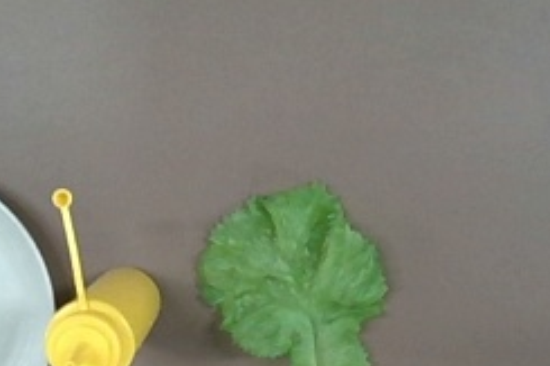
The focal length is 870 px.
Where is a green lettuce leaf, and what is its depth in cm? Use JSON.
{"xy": [295, 284], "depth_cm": 57.2}
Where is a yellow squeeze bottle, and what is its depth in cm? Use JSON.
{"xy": [99, 328], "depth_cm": 44.2}
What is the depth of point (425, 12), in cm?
56.2
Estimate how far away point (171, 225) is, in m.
0.584
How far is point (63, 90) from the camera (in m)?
0.570
